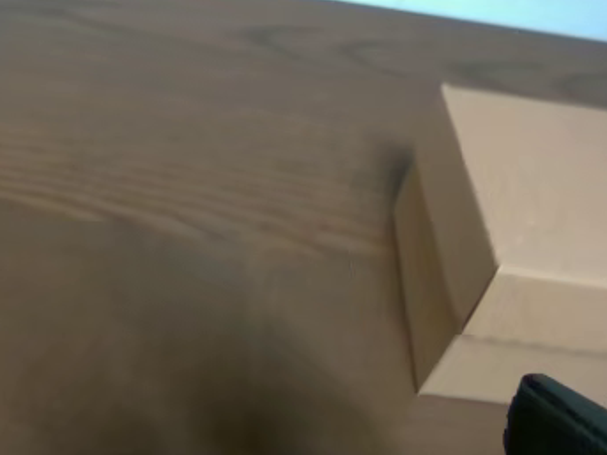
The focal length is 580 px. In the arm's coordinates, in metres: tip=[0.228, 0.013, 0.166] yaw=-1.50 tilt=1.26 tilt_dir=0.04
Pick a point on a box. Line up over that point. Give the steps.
Box: pixel (599, 225)
Where the gripper would land: below the picture
Error right in the picture ≈ 0.160 m
Error up in the picture ≈ 0.123 m
Picture right, in the arm's axes = (cos(yaw), sin(yaw)) = (cos(-1.50), sin(-1.50)) = (0.071, -0.997)
Picture up, in the arm's axes = (-sin(yaw), cos(yaw)) = (0.997, 0.071)
Move = error right × picture right + error up × picture up = 0.160 × (0.071, -0.997) + 0.123 × (0.997, 0.071) = (0.134, -0.151) m
Target = tip + move = (0.228, 0.013) + (0.134, -0.151) = (0.362, -0.138) m
Length of the move = √(0.134² + (-0.151)²) = 0.202 m
Lined up before moving (within 0.02 m)? 0.202 ≥ 0.02, so no
